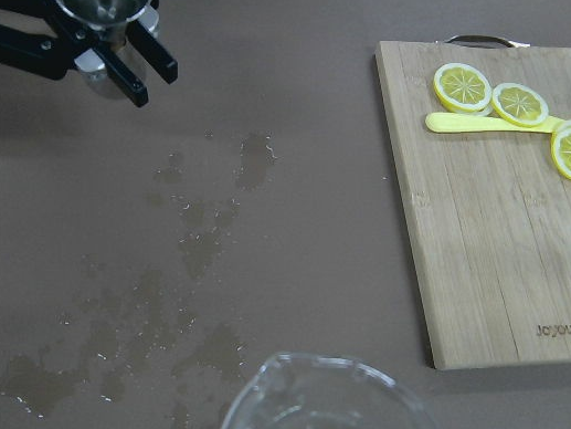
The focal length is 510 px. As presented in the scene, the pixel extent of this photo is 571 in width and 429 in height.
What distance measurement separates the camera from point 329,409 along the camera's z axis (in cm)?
37.1

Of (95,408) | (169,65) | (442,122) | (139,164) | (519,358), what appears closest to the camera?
(169,65)

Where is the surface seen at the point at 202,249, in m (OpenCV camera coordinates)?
(-0.069, 0.029, 0.426)

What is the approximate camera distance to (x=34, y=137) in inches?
17.66

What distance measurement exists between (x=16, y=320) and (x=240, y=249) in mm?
180

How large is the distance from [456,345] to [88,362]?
11.09 inches

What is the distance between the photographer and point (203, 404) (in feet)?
1.231

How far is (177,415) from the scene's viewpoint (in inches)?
14.54

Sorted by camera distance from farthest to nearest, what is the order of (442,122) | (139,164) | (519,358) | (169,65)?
(442,122), (139,164), (519,358), (169,65)

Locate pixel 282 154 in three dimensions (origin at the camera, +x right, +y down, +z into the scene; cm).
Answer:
(-0.3, -5.6, 47.7)

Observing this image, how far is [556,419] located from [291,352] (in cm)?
21.7

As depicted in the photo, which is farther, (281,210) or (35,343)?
(281,210)

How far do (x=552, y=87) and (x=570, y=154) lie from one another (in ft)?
0.289

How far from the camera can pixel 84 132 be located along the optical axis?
1.504 ft

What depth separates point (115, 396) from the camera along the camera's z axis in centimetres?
36.9

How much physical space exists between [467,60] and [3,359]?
1.658 feet

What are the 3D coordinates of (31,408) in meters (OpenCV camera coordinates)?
(-0.180, 0.137, 0.357)

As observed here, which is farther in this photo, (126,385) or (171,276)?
(171,276)

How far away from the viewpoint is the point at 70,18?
0.881 ft

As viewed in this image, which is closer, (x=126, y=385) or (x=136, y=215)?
(x=126, y=385)

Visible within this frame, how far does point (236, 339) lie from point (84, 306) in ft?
0.396

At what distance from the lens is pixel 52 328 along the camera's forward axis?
38.2cm

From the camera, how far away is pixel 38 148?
445 mm
